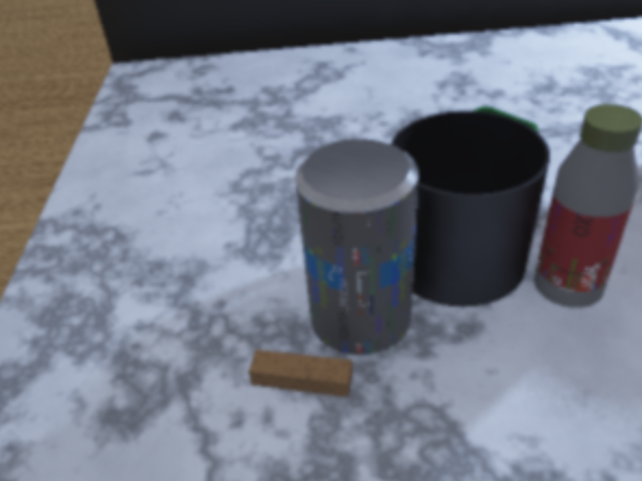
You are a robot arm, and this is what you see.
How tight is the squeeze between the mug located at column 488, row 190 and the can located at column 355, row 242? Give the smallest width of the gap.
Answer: 0.9 cm
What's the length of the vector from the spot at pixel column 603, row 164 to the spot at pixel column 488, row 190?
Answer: 11.8 cm
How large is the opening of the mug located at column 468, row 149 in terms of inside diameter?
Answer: 9.3 cm
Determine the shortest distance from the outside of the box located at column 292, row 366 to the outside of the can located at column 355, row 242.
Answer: 1.2 cm
